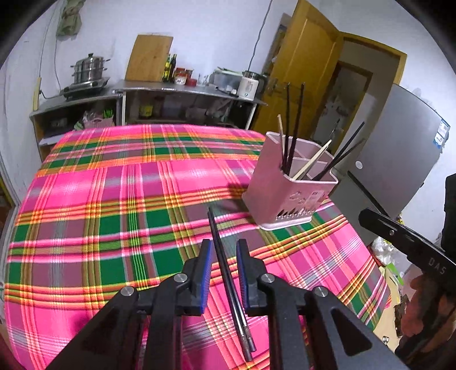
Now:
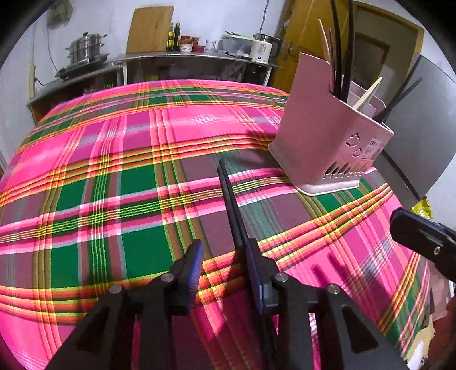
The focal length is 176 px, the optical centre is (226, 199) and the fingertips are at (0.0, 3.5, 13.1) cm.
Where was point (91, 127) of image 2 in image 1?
[112, 170]
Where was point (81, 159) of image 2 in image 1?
[113, 199]
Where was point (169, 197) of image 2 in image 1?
[179, 231]
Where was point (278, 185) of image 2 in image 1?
[245, 224]
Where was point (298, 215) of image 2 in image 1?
[257, 244]
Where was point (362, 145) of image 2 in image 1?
[304, 196]
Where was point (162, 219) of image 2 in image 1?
[176, 244]
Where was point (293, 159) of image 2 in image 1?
[257, 207]
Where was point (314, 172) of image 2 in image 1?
[269, 215]
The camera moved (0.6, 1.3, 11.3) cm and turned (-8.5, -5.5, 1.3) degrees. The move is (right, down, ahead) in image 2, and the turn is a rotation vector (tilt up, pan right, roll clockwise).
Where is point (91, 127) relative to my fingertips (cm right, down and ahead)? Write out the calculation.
In image 1: (112, 170)
Lens distortion: too large to triangulate
Estimated depth ≈ 19.8 cm
Right of the camera ≈ -21.3 cm
Down from the camera ≈ -11.3 cm
From the fingertips = (right, down, depth) − fingertips = (-21.3, -11.3, 19.8) − (0.0, 3.5, 13.1) = (-21.3, -14.8, 6.7) cm
Is that point where the fingertips would close? no
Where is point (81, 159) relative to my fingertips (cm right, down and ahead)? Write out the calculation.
In image 1: (113, 199)
Lens distortion: too large to triangulate
Estimated depth ≈ 15.6 cm
Right of the camera ≈ -17.6 cm
Down from the camera ≈ -4.8 cm
From the fingertips = (right, down, depth) − fingertips = (-17.6, -4.8, 15.6) − (0.0, 3.5, 13.1) = (-17.6, -8.3, 2.5) cm
Is that point where the fingertips would close? no
